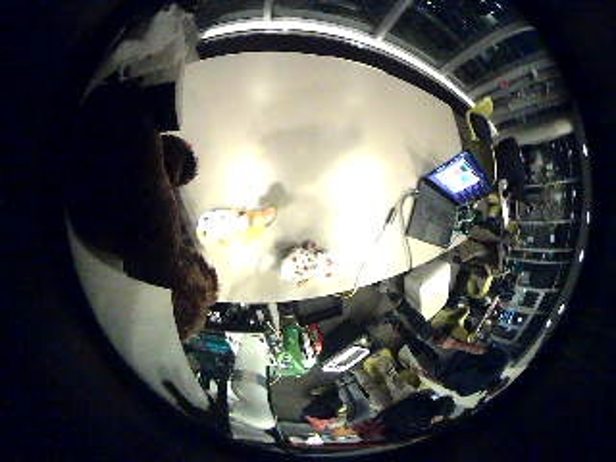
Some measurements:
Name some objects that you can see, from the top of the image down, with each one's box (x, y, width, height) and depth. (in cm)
laptop: [406, 152, 85, 96], 48.5 cm
orange and white plush toy: [196, 208, 81, 35], 29.3 cm

